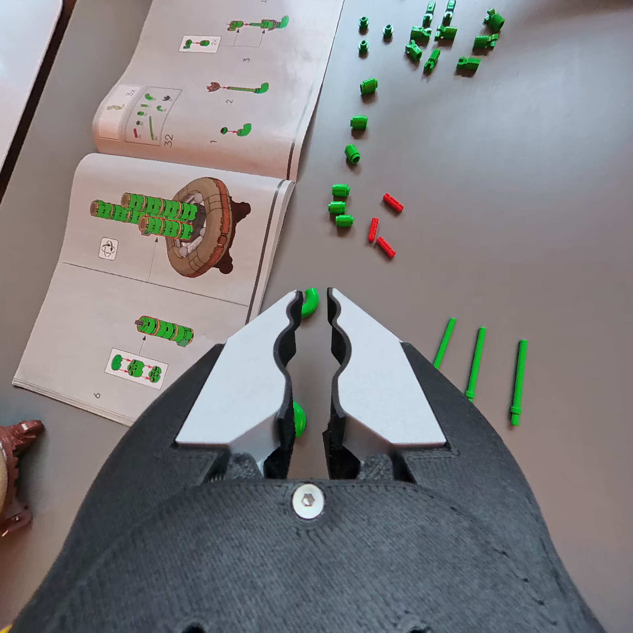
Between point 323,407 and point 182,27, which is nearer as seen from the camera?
point 323,407

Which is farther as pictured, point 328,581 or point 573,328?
point 573,328

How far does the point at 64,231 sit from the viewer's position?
218mm

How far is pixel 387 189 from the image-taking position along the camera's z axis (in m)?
0.181

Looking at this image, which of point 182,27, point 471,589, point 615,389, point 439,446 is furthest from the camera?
point 182,27

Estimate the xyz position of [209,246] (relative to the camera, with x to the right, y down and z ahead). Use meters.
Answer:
(-0.076, -0.050, 0.189)

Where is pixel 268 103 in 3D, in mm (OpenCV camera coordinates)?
(-37, -162, 202)

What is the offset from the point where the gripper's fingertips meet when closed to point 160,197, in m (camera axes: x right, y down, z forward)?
(-0.115, -0.074, 0.045)

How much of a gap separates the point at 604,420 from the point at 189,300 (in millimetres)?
259

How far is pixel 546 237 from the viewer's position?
0.161m

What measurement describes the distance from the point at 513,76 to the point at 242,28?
21.2 centimetres

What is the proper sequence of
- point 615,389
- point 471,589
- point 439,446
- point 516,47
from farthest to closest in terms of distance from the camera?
point 516,47 > point 615,389 > point 439,446 > point 471,589

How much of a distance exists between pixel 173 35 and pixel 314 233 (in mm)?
227

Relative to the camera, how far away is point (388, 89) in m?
0.191

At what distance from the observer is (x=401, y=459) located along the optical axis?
61 millimetres

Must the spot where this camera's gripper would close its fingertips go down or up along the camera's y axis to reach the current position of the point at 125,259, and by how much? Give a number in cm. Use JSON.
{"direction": "up", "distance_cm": 2.9}

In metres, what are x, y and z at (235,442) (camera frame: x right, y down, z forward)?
(-0.019, 0.030, 0.064)

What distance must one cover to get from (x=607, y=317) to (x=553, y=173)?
0.304 ft

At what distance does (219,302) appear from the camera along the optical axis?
0.612 feet

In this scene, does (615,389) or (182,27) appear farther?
(182,27)

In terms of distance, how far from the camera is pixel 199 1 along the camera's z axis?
230 millimetres

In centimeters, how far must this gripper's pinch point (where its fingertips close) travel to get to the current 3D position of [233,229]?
8.1

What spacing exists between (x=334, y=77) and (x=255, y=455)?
25.3 centimetres

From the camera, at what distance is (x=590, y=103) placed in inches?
6.58

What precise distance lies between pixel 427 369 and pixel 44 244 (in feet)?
0.993

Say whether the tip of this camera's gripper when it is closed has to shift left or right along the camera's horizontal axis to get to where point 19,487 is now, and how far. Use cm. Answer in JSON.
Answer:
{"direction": "left", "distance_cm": 21.3}

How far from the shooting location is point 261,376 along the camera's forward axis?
0.269 feet
